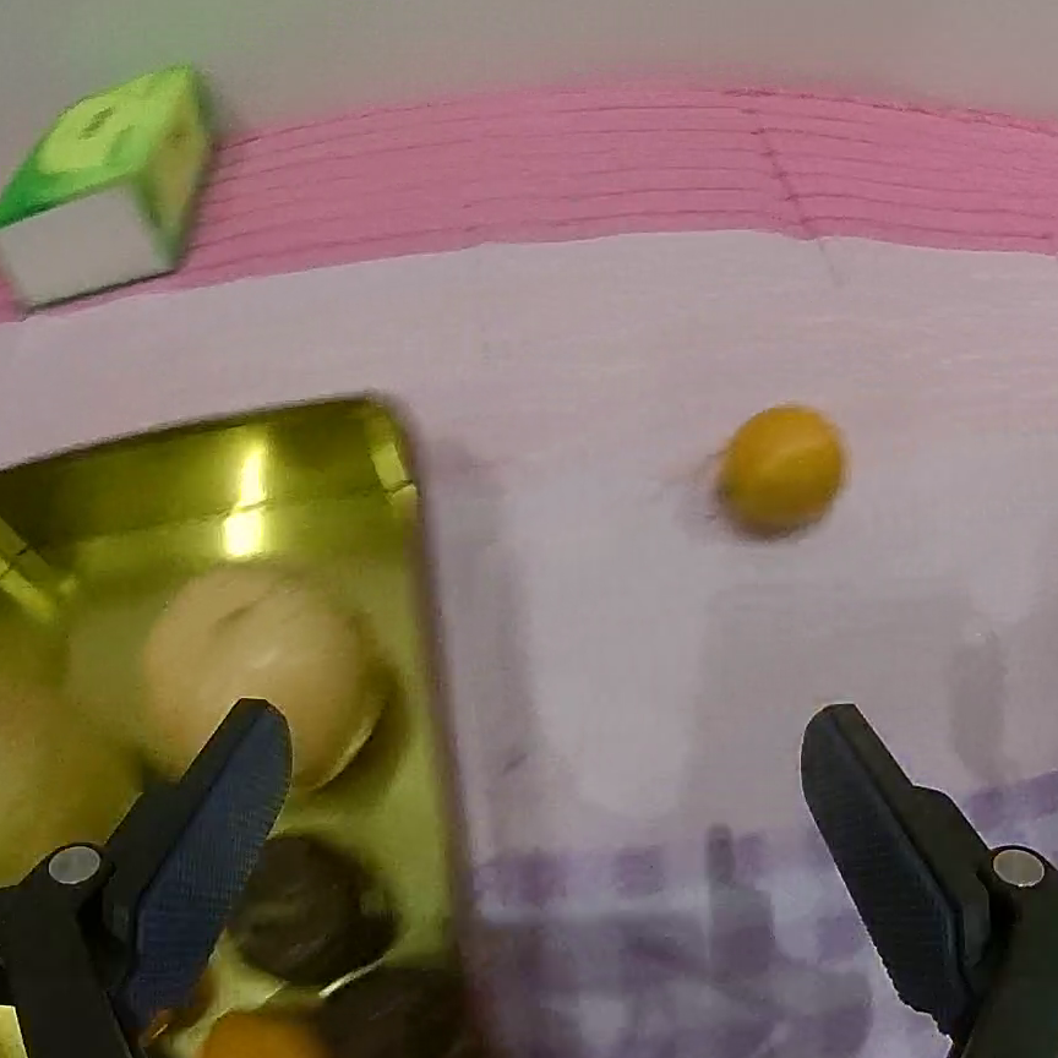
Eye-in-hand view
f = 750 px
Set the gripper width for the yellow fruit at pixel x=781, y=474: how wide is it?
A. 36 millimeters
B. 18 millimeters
A
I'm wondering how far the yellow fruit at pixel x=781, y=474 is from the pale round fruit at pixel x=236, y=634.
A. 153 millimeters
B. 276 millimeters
A
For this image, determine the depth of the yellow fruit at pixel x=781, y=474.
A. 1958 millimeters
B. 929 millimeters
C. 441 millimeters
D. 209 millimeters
D
